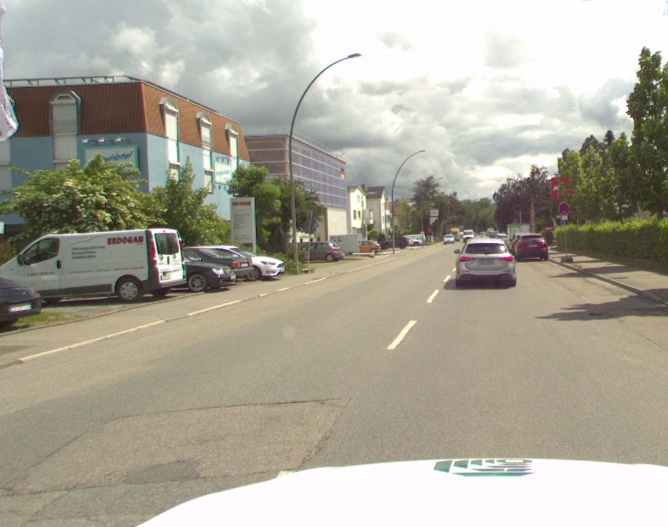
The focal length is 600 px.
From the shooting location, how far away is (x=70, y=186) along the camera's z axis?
24.6 metres

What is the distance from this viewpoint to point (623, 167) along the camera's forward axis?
21.6 m

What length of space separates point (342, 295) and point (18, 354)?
27.8 ft

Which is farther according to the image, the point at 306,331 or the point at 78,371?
the point at 306,331

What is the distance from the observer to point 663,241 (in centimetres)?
1960

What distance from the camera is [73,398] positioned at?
716 cm

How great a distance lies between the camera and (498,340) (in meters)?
8.47

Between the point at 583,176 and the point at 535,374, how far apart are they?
38.0 m

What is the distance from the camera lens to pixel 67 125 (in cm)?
3783

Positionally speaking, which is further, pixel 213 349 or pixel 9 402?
pixel 213 349

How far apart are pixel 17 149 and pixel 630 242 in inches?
1325

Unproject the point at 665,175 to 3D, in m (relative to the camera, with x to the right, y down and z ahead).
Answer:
(13.26, -3.43, 21.75)

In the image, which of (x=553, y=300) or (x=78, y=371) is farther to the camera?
(x=553, y=300)

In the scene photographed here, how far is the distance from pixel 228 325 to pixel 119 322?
2849 mm

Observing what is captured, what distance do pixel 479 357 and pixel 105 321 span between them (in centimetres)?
985

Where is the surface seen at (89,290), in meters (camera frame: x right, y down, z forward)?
(-6.16, 0.64, 18.13)

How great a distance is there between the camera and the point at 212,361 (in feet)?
29.0

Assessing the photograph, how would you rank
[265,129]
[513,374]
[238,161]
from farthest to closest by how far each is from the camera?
[265,129] > [238,161] > [513,374]

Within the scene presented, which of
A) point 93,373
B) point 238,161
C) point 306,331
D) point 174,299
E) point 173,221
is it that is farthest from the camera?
point 238,161

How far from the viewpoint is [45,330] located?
13.8 metres

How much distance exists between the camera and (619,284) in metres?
15.9

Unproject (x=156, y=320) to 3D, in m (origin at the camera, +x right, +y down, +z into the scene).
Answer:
(-3.58, 1.18, 14.34)

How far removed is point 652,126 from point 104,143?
96.6 feet
